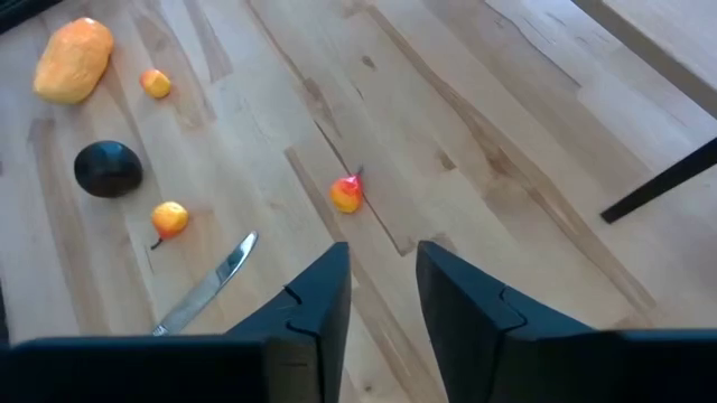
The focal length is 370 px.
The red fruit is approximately 2.9cm in width.
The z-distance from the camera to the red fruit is 32.1cm.
